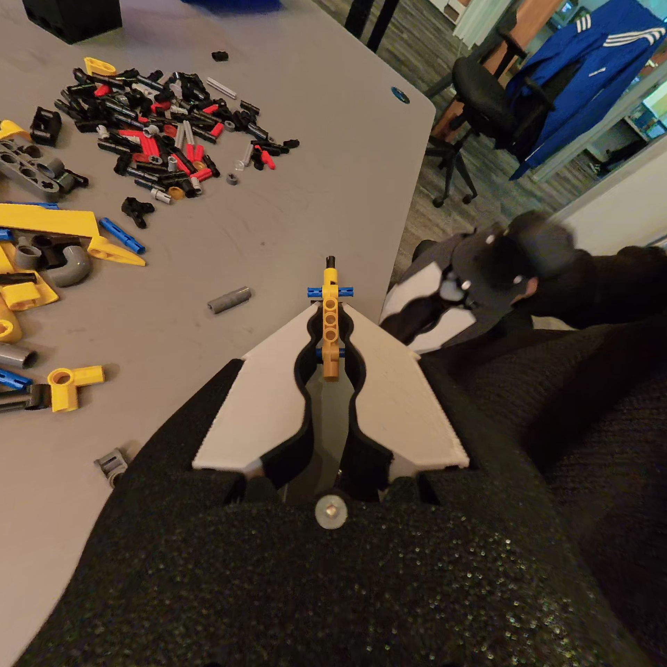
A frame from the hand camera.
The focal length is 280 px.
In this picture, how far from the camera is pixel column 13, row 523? about 3.6 inches
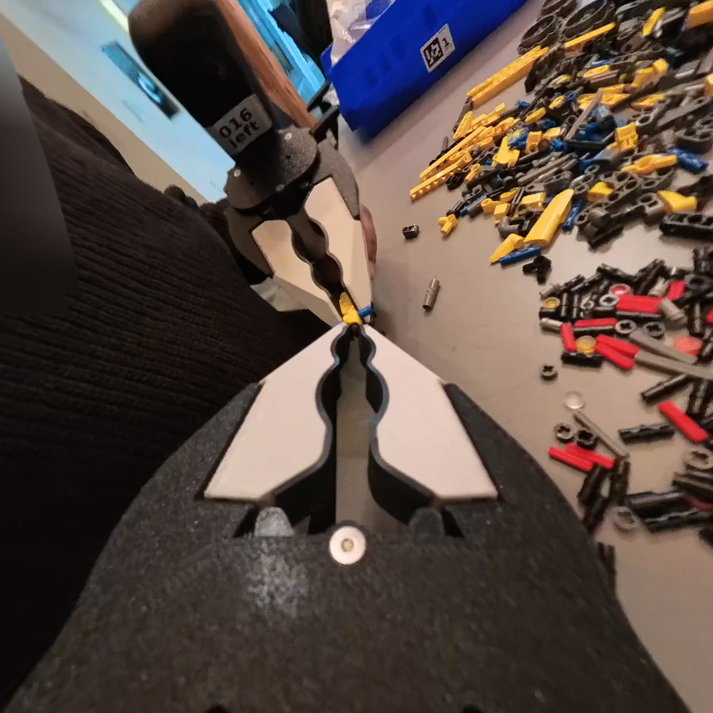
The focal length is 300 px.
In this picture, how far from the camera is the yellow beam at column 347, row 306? about 6.7 inches
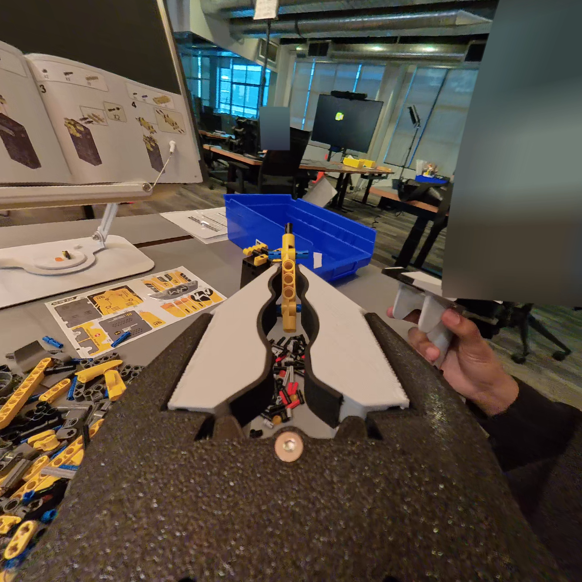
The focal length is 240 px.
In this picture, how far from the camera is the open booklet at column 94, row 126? about 11.6 inches
